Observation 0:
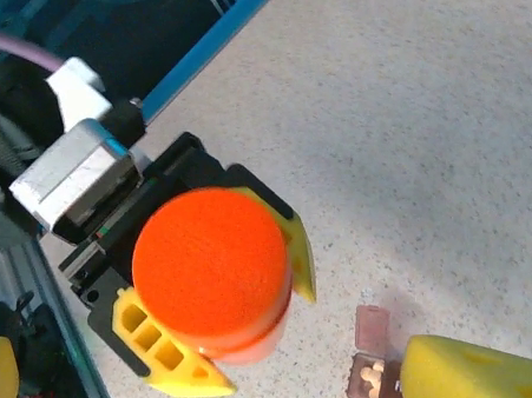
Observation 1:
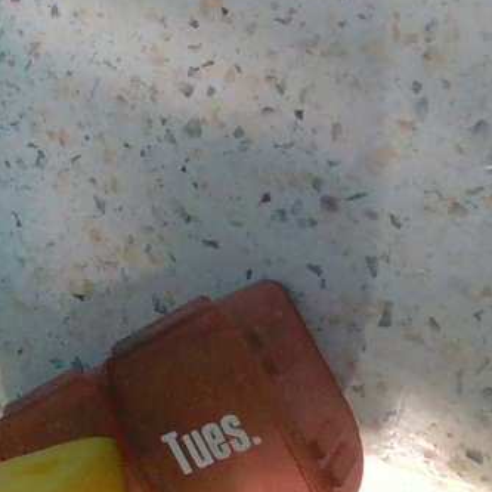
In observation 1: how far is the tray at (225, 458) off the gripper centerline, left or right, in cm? 1.4 to the left
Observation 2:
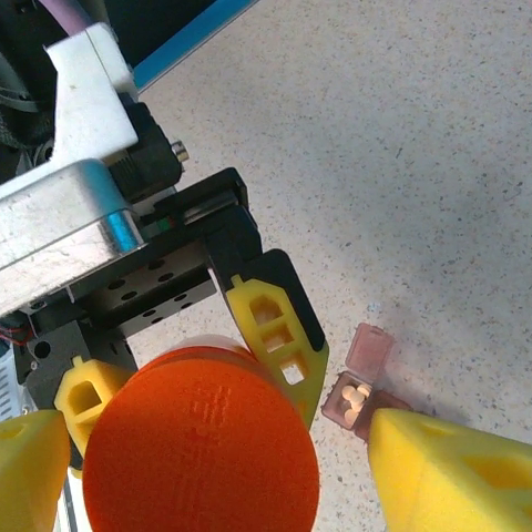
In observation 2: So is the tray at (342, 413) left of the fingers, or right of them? right
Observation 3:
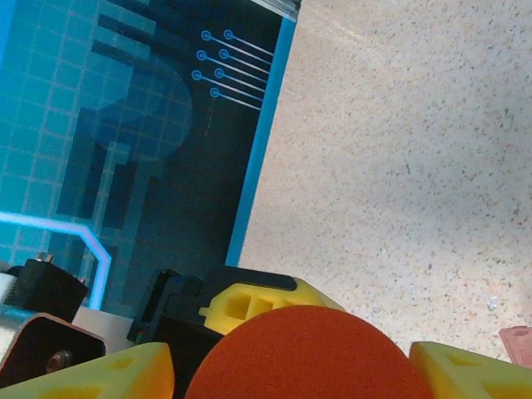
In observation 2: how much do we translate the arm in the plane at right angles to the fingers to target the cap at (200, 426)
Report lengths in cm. 0.3 to the left, then 0.4 up
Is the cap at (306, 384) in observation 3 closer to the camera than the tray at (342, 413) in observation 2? Yes.
